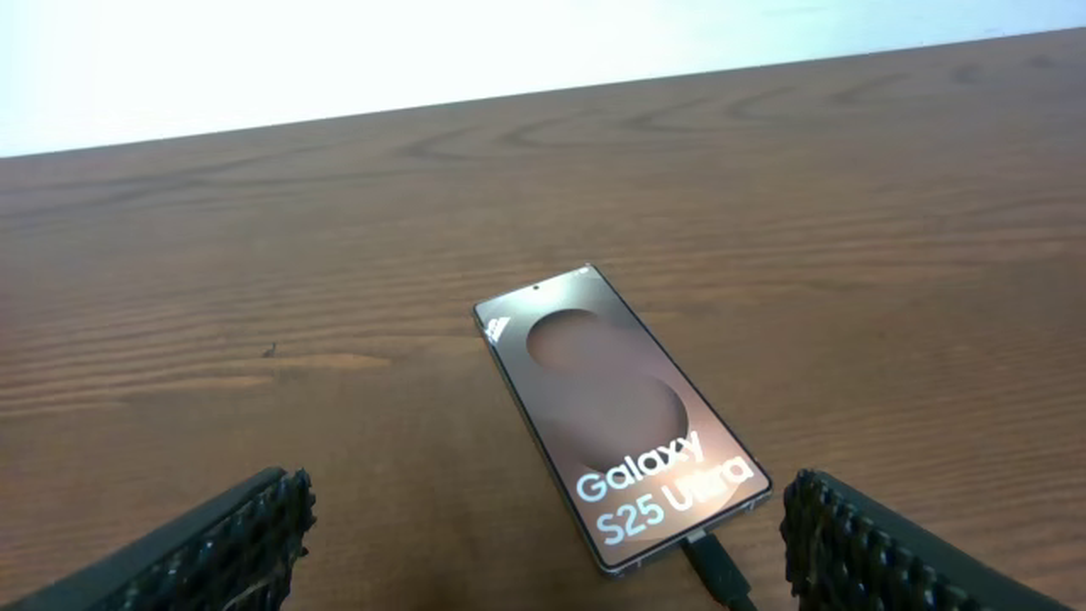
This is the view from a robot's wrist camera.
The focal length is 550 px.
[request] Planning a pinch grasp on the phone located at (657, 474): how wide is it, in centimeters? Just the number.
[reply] 7.7
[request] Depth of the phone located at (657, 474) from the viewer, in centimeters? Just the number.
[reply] 22.7
